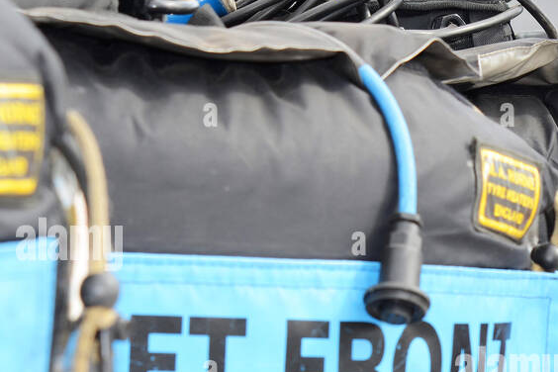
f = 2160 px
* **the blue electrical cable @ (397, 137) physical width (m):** 0.01
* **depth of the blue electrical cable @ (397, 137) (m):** 1.32
